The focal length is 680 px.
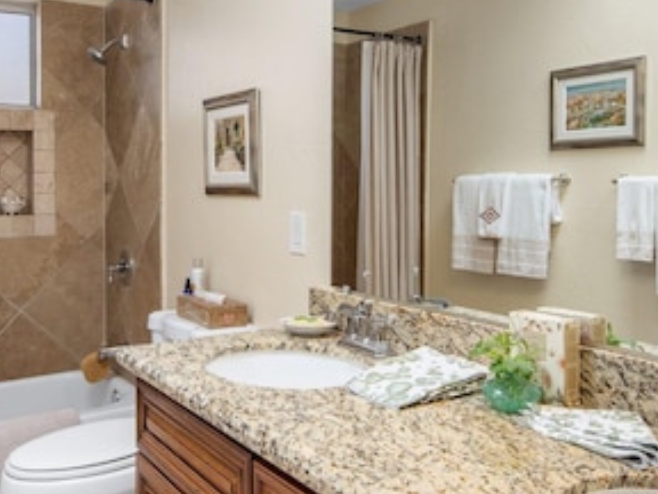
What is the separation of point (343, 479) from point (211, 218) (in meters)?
1.73

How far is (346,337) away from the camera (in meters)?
1.82

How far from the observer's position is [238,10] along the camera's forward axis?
2.32 meters

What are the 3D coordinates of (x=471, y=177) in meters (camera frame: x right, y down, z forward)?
(0.33, -0.16, 1.57)

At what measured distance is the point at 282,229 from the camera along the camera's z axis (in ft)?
7.13

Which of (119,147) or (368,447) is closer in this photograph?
(368,447)

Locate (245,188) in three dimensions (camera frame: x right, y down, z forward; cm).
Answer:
(-29, -20, 232)

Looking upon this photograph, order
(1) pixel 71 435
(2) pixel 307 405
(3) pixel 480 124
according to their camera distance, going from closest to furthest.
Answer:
(2) pixel 307 405 < (3) pixel 480 124 < (1) pixel 71 435

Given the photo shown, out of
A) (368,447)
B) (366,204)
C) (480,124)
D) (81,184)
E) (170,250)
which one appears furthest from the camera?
(81,184)

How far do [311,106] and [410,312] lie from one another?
692 mm

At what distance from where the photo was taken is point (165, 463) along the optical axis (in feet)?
5.00

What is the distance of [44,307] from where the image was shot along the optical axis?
3.48 m

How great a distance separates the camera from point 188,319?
2.47m

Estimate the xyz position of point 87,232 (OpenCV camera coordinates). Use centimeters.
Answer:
(-129, -8, 356)

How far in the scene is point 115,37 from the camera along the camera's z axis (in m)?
3.38

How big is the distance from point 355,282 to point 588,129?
796 millimetres

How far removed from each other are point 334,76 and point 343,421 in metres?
1.06

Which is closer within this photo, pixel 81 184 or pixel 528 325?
pixel 528 325

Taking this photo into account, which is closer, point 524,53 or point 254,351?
point 524,53

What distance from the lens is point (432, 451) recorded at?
1.05m

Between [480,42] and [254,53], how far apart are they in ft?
3.11

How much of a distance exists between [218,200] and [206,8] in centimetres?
74

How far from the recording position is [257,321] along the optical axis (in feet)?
7.63
